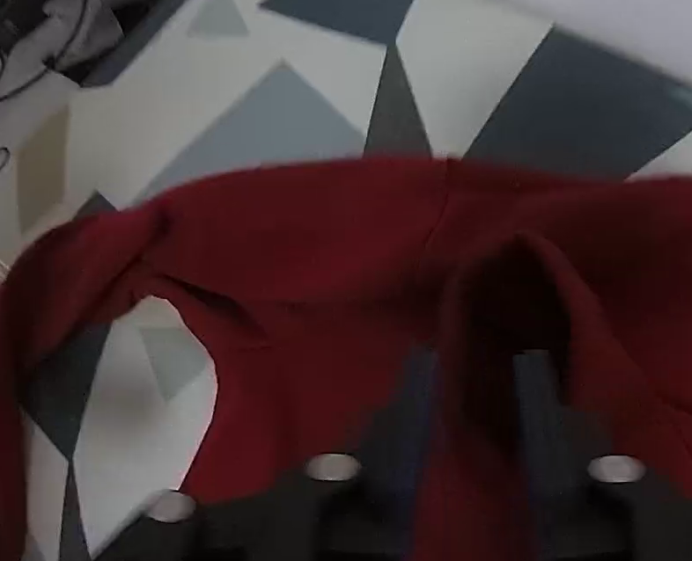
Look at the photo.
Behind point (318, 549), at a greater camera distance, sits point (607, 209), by 130 millimetres.
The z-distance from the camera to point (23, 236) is 279 millimetres.
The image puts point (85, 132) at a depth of 304 millimetres.
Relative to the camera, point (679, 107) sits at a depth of 226 millimetres.
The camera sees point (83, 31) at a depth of 354 millimetres.
